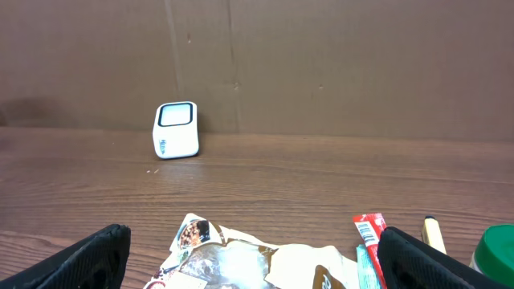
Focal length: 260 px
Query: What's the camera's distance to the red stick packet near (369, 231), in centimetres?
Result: approximately 28.6 centimetres
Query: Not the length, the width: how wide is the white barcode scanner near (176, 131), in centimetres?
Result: approximately 9.0 centimetres
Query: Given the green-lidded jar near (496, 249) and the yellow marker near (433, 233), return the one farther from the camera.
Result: the yellow marker
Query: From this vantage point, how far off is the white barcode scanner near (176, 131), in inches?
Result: approximately 20.7 inches
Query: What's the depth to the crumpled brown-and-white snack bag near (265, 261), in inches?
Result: approximately 10.3 inches
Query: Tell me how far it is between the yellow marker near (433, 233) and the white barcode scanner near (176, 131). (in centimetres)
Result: approximately 44.8 centimetres
